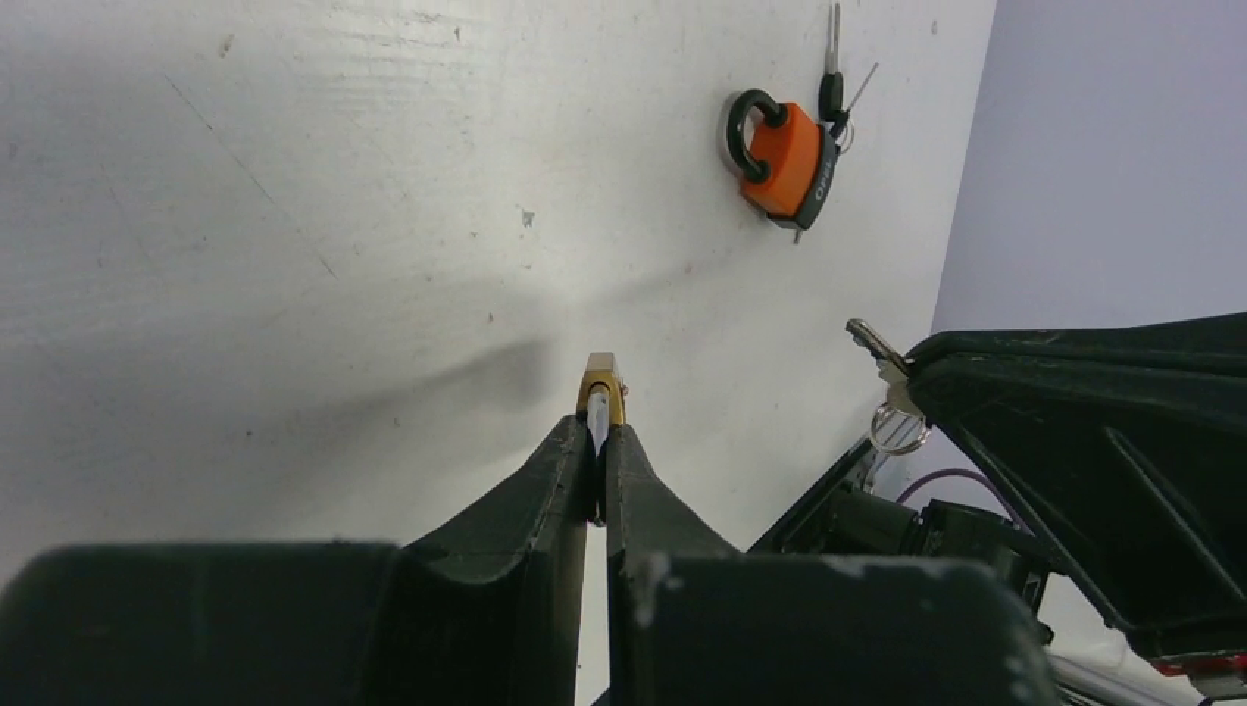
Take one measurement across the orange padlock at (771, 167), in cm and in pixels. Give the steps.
True span: about 4.4 cm
Opposite edges: (757, 206), (796, 106)
Span in pixels = sqrt((796 - 757)^2 + (206 - 106)^2) = 107 px
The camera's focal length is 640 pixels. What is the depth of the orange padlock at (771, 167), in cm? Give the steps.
Depth = focal length * true span / span in pixels = 640 * 4.4 / 107 = 26.3 cm
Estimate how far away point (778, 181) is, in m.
0.270
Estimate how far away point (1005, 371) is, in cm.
12.6
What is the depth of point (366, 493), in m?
0.166
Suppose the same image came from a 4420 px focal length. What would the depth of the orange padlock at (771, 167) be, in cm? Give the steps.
Depth = focal length * true span / span in pixels = 4420 * 4.4 / 107 = 181.8 cm
